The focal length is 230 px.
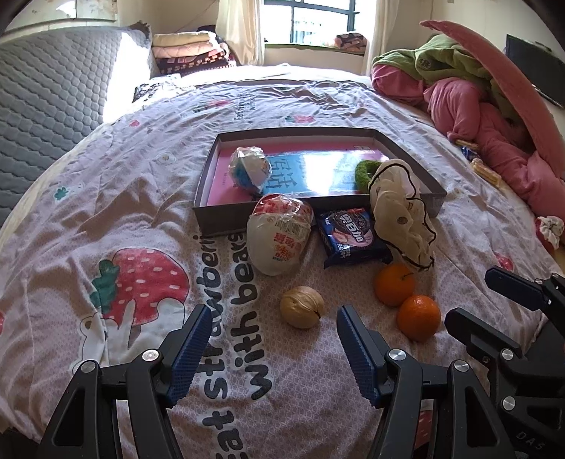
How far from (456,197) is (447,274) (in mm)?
193

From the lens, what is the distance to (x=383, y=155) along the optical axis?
376 millimetres

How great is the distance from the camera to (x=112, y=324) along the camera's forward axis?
16.2 cm

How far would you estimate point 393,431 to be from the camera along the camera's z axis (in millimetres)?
38

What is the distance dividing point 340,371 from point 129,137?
24.67 inches

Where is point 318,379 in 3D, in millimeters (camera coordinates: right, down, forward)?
(26, 104, 137)

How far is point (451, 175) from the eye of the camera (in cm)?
37.1

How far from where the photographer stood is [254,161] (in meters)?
0.260

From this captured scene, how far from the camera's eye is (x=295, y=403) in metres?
0.125

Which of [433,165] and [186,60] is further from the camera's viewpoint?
[186,60]

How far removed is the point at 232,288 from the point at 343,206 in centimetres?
13.5

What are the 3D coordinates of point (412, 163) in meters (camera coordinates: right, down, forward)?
(0.203, -0.107, 0.313)

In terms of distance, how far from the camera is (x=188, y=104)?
611mm

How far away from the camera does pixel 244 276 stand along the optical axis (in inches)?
7.84

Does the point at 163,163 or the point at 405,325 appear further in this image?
the point at 163,163

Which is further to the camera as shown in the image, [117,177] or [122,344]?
[117,177]

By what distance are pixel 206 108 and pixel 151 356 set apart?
2.135ft
